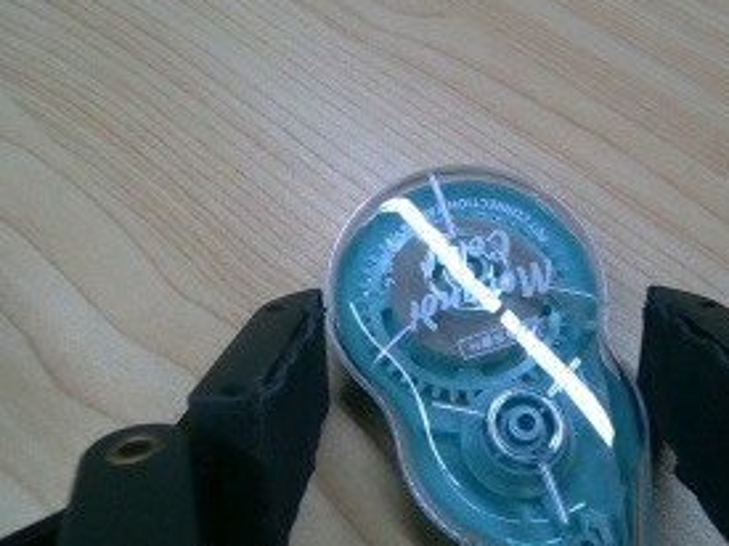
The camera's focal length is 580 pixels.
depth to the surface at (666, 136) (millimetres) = 128
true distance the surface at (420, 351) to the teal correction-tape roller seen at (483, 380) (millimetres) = 12
